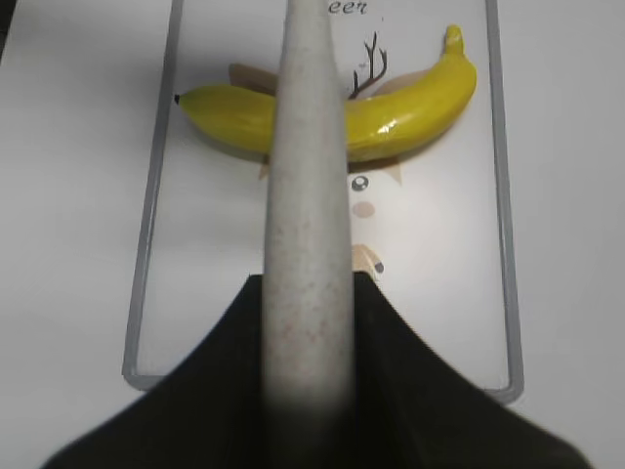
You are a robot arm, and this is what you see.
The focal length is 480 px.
farther from camera: the spot at (105,93) than the spot at (413,145)? Answer: yes
The spot at (440,39) — depth, in centimeters? Answer: 32.2 cm
At what distance from the camera does the spot at (354,30) appear, in centimeters? Answer: 32.6 cm
How far does the camera sit from the spot at (46,122), in centimeters? Answer: 32.4 cm
